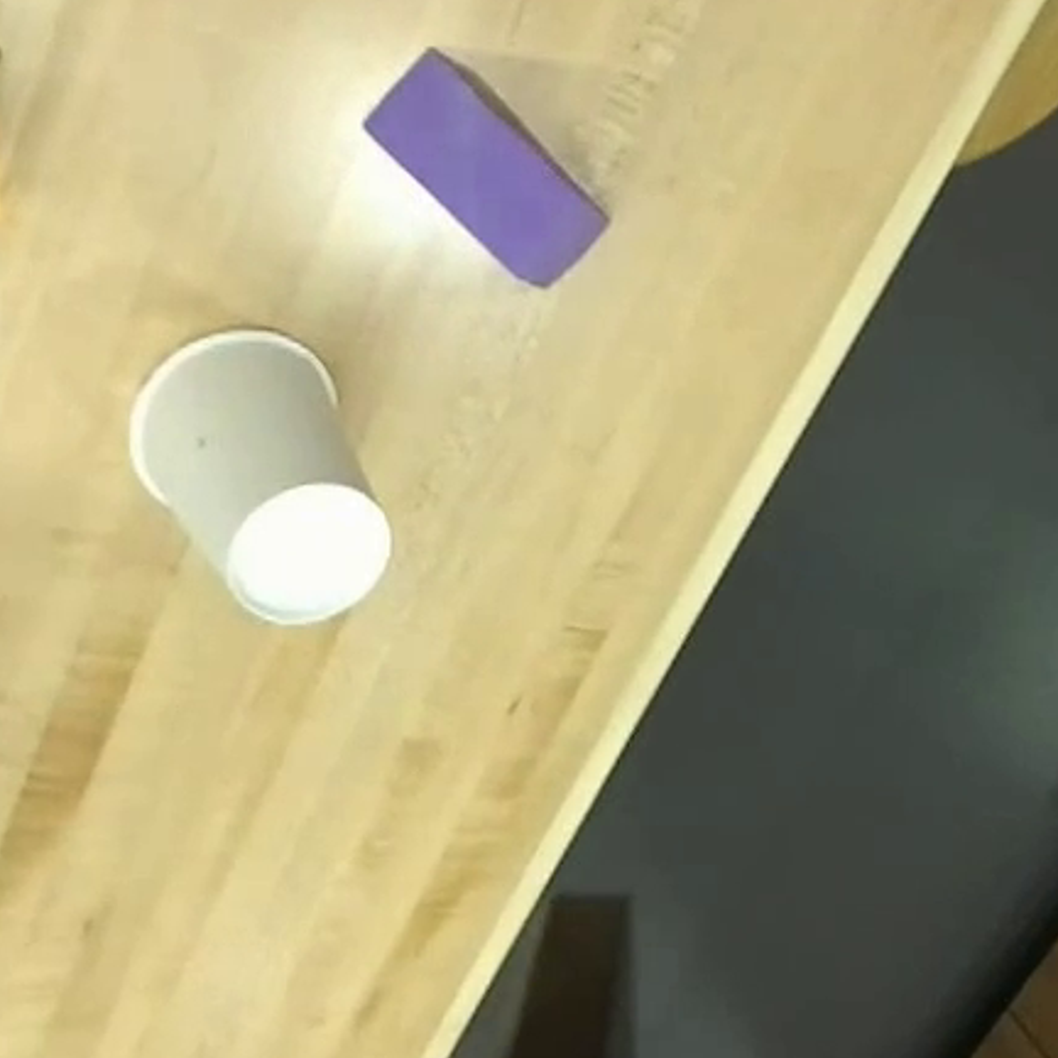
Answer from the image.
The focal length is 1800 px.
Which direction, right or left, must x grow across the image so that the upturned white cup gets a smaller x than the purple block near x=481, y=170? right
If the upturned white cup is handed over to where the purple block near x=481, y=170 sits, which way does it travel in the image, right or left? right
If you cropped rows off the bottom of the photo one at a time, which of the upturned white cup or the purple block near x=481, y=170 would disappear first? the upturned white cup
